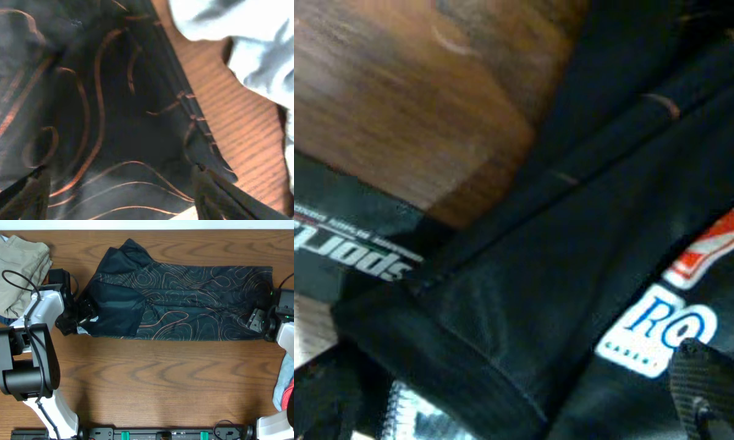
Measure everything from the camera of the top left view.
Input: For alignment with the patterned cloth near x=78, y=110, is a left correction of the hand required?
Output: yes
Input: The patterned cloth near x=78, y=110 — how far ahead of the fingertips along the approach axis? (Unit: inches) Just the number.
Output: 1.5
